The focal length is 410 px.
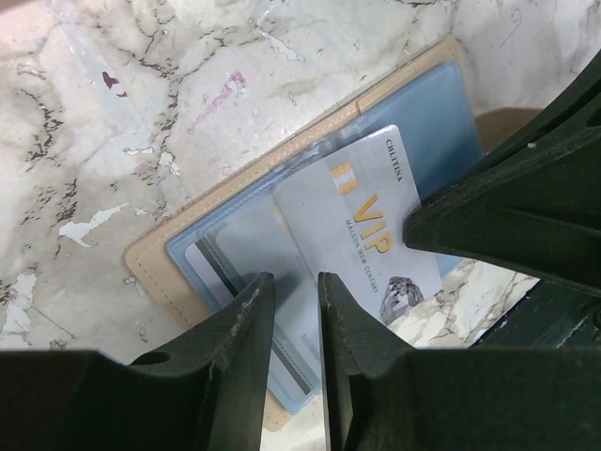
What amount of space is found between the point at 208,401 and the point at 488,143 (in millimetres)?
191

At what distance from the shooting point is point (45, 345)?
13.0 centimetres

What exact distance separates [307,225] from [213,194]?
37mm

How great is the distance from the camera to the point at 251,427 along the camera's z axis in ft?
0.355

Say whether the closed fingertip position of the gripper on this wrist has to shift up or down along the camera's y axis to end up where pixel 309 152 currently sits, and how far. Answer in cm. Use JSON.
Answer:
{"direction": "up", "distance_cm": 4.8}

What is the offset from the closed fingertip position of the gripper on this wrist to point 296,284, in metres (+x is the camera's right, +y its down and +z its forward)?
(0.000, 0.003, 0.011)

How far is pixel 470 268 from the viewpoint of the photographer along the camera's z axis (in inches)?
8.83

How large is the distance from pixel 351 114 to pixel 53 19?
101 millimetres

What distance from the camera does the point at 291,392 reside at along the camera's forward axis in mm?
175

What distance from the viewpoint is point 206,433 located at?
6.3 cm

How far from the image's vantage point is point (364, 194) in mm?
165

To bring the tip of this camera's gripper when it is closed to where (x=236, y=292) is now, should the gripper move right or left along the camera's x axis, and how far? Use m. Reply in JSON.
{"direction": "left", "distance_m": 0.023}

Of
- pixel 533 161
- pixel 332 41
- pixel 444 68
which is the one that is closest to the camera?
pixel 533 161

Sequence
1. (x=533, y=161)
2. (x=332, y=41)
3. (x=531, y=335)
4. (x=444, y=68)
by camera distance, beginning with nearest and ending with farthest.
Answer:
(x=533, y=161), (x=332, y=41), (x=444, y=68), (x=531, y=335)

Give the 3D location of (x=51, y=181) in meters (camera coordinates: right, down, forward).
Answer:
(-0.072, -0.013, 0.120)

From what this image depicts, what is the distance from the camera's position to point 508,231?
0.489ft

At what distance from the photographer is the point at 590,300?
0.300 m

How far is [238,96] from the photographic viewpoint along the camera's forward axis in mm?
140

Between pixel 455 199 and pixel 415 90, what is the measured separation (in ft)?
0.172

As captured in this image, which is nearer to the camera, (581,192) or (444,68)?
(581,192)

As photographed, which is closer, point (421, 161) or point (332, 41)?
point (332, 41)

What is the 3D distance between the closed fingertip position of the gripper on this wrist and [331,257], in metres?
0.022

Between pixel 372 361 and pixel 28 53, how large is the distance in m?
0.117

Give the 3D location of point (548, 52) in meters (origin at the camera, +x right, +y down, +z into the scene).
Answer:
(0.133, -0.093, 0.212)

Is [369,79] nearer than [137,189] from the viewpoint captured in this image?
No

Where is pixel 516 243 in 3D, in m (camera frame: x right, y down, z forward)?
(0.082, 0.007, 0.150)
